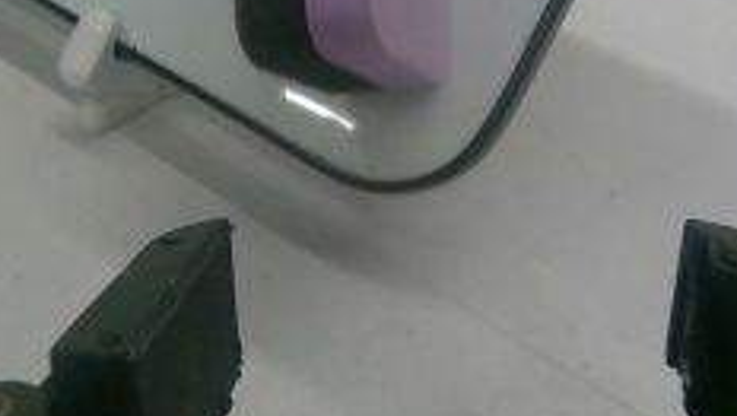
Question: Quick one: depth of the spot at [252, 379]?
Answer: Approximately 16.4 centimeters

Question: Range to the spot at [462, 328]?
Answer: Approximately 18.0 centimeters

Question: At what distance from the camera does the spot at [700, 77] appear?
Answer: Approximately 27.3 centimeters

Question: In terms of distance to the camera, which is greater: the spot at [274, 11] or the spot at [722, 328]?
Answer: The spot at [274, 11]

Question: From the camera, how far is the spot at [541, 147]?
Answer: Approximately 23.3 centimeters

